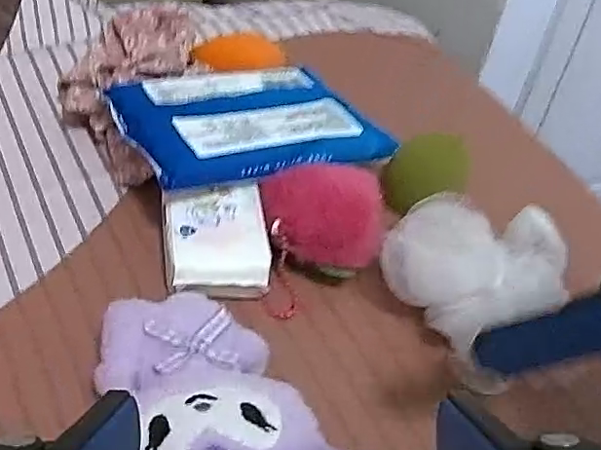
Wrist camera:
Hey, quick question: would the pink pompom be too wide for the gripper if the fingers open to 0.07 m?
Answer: Nope.
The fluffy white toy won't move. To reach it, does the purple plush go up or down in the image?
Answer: Up.
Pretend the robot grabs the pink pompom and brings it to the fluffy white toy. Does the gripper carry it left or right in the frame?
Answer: Right.
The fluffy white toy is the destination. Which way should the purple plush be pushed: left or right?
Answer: Right.
